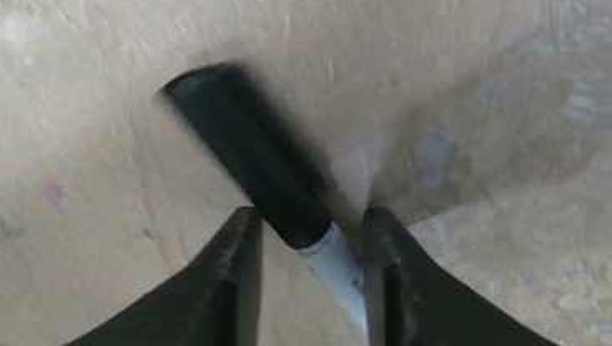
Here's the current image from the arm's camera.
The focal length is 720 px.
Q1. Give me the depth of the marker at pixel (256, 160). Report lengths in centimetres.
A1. about 13.9 cm

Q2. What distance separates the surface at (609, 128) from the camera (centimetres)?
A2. about 12.9 cm

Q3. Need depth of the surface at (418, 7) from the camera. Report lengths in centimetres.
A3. about 12.1 cm

